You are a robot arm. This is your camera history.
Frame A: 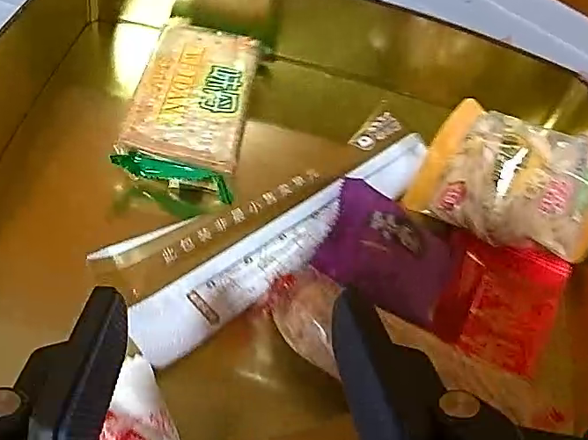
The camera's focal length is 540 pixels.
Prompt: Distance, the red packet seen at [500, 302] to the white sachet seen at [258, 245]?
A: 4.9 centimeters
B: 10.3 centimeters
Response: B

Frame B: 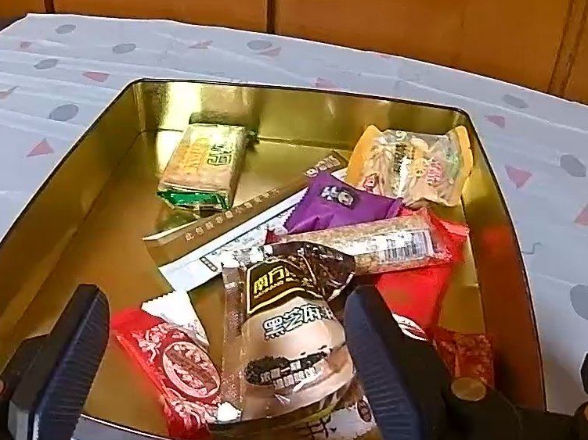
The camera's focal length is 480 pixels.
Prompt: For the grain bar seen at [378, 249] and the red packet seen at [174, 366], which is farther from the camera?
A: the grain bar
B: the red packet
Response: A

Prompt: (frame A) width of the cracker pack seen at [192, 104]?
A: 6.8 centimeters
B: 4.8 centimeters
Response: B

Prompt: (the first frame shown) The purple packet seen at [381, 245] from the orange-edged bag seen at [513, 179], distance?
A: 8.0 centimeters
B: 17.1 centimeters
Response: A

